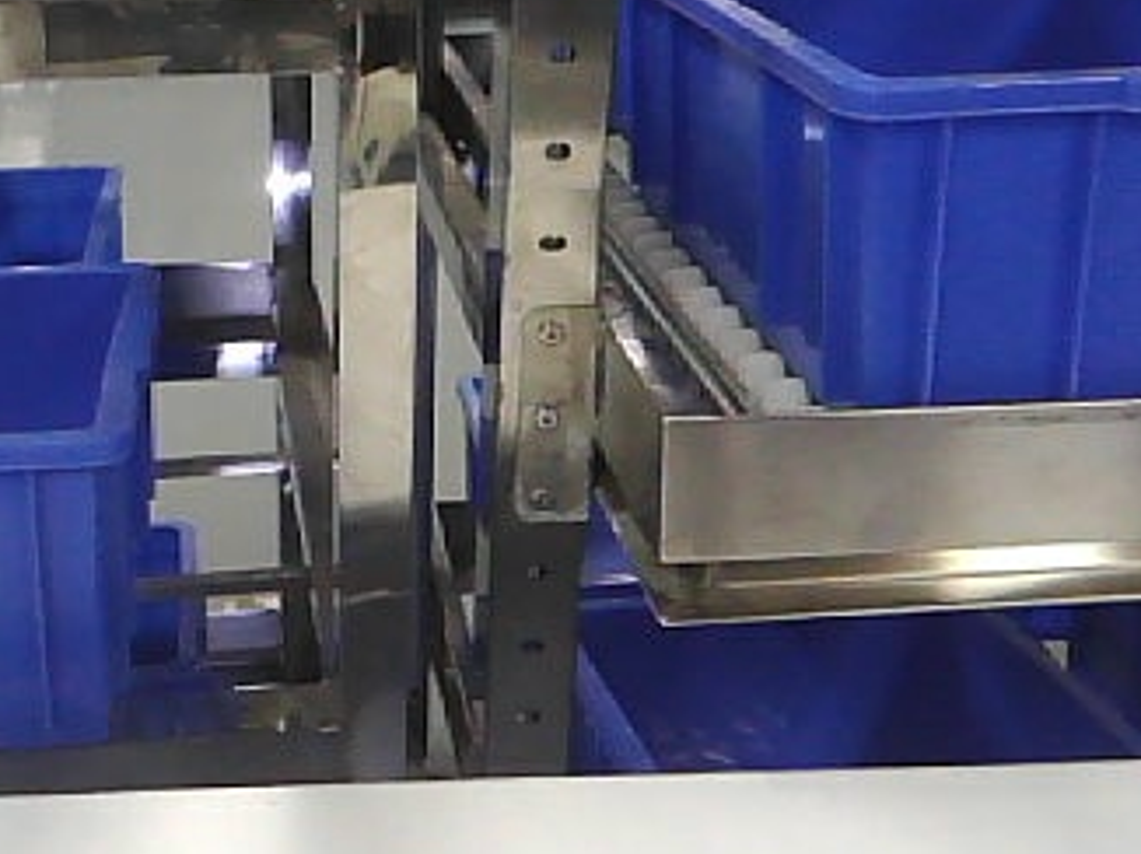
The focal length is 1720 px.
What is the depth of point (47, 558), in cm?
86.1
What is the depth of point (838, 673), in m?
1.413
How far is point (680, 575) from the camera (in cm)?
81.1
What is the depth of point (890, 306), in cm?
75.8
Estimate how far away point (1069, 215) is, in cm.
76.1
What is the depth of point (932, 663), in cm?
142.9
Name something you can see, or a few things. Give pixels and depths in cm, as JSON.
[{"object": "large blue bin right shelf", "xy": [1013, 155], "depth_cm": 74.5}]
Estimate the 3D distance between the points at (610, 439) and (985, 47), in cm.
48.0
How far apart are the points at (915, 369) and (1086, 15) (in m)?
0.534
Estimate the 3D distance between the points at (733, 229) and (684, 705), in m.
0.578
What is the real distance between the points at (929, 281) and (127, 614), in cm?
43.9
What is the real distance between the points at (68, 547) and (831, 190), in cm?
40.8
